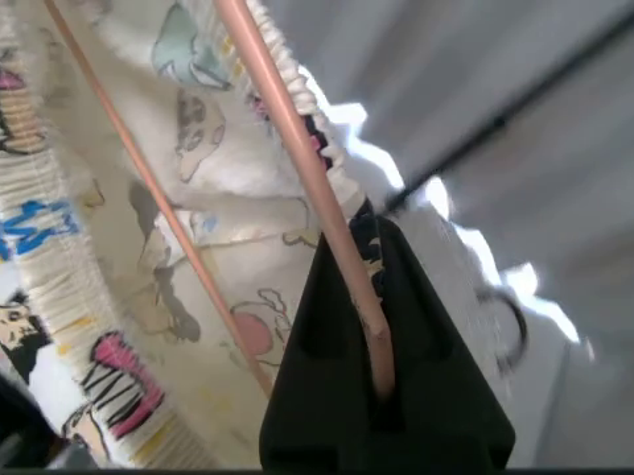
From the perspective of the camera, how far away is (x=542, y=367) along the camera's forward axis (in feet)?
4.47

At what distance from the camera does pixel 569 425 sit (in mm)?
1291

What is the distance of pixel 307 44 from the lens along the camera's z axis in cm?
125.0

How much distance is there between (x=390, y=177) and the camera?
1.33 metres

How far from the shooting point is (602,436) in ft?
3.94

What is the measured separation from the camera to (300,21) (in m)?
1.22

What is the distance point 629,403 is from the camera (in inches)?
47.28

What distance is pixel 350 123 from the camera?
1.34 m

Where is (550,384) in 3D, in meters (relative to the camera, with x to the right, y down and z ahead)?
(0.749, 0.473, 1.354)

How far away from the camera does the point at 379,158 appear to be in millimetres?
1329
